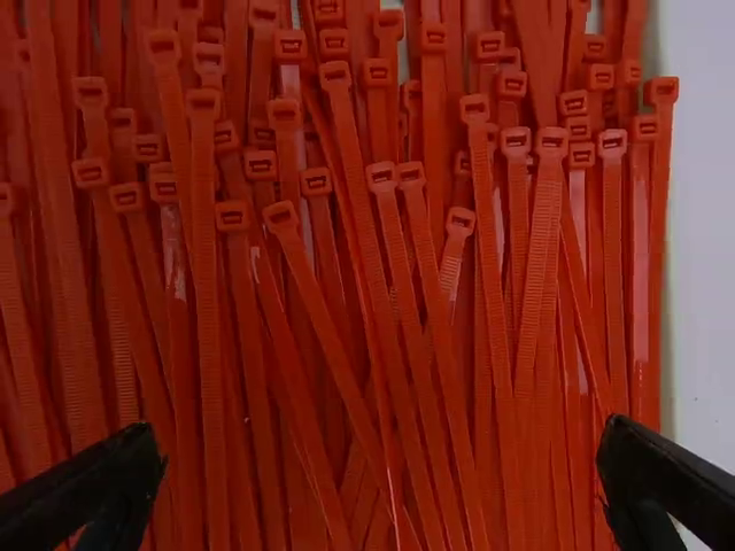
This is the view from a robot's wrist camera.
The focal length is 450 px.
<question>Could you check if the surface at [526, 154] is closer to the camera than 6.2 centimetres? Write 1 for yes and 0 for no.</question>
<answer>0</answer>
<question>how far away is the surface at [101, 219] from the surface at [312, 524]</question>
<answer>11.4 centimetres</answer>
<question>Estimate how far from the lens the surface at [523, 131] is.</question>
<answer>14.0 centimetres</answer>
